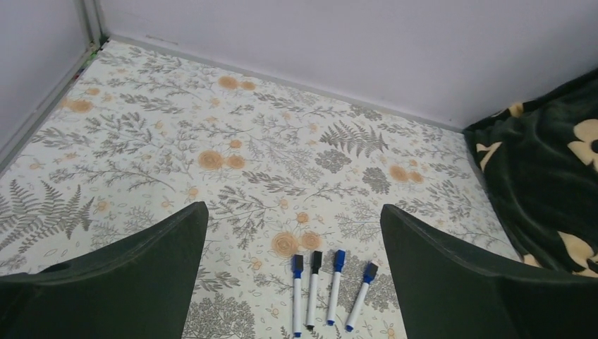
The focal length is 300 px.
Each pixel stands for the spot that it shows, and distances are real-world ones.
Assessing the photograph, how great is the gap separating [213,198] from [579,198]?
63.7 cm

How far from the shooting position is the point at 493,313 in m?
0.065

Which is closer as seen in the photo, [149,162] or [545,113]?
[149,162]

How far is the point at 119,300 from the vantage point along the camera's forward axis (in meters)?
0.075

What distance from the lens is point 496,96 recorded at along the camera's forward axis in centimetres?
70.8

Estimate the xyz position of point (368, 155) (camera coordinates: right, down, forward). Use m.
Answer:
(0.136, -0.034, 0.607)

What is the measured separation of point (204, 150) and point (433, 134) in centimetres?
52.5

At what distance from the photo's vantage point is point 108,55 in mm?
563

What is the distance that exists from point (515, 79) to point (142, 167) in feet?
2.552

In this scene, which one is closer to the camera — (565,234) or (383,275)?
(383,275)

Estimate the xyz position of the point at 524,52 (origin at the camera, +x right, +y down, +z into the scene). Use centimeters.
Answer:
(46.3, -24.8, 62.0)

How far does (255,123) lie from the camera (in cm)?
56.8

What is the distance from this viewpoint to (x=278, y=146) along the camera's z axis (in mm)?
551

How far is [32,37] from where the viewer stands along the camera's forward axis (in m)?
0.457

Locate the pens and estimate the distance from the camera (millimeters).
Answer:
(334,291), 416 millimeters

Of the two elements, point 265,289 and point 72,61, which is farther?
point 72,61

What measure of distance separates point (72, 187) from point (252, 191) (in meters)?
0.243

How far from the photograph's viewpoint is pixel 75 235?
36.9 cm
